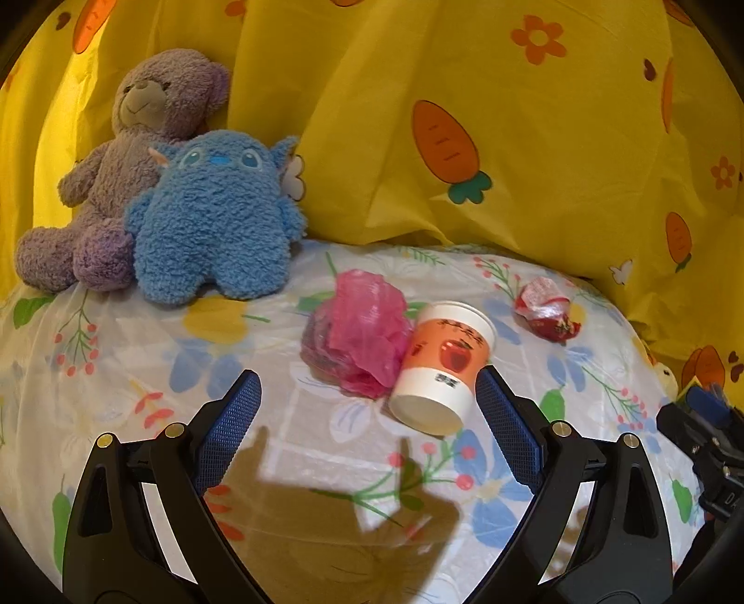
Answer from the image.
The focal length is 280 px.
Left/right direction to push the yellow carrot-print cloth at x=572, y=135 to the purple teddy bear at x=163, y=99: left.
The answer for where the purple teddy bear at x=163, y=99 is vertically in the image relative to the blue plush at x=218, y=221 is up.
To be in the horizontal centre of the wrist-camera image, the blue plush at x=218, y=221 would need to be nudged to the right.
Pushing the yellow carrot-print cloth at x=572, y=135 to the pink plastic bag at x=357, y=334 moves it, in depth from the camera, closer
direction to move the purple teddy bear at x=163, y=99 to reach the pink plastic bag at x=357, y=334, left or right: right
